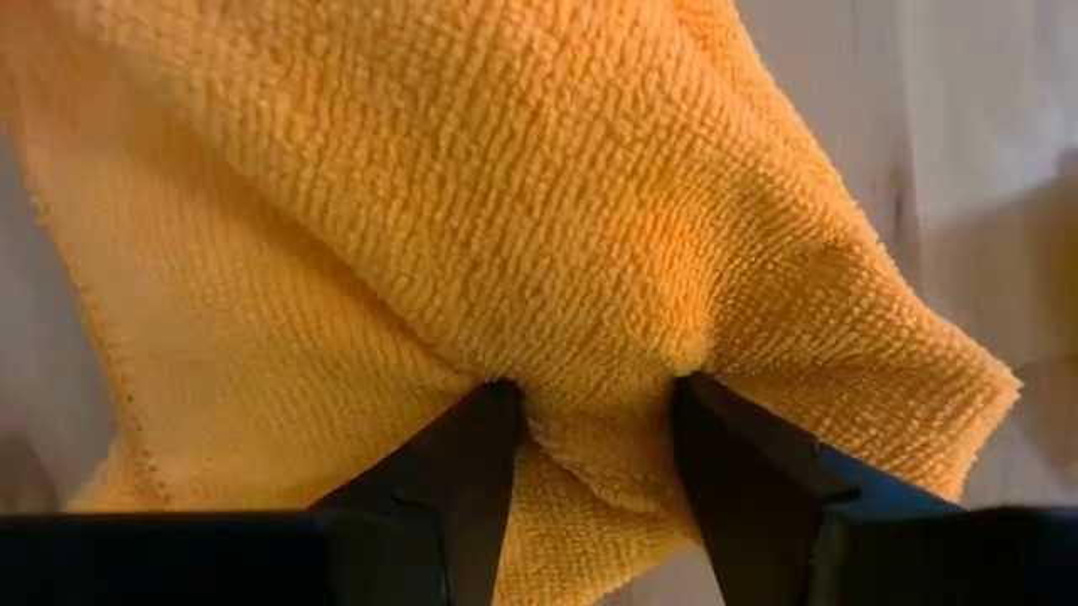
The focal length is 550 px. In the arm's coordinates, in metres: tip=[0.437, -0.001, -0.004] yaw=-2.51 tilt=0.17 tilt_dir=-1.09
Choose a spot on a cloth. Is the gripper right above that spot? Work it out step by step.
Cloth: pixel (588, 404)
Going straight down, the gripper lands at: (601, 397)
Gap right in the picture ≈ -0.003 m
Gap up in the picture ≈ 0.002 m
Picture right, in the arm's axes = (cos(yaw), sin(yaw)) = (cos(-2.51), sin(-2.51)) = (-0.807, -0.590)
Picture up, in the arm's axes = (-sin(yaw), cos(yaw)) = (0.590, -0.807)
Move = gap right × picture right + gap up × picture up = -0.003 × (-0.807, -0.590) + 0.002 × (0.590, -0.807) = (0.004, 0.000) m
Target = tip + move = (0.437, -0.001) + (0.004, 0.000) = (0.441, -0.001) m
Distance to move = √(0.004² + 0.000²) = 0.004 m
Lined up (within 0.02 m)? 0.004 < 0.02, so yes
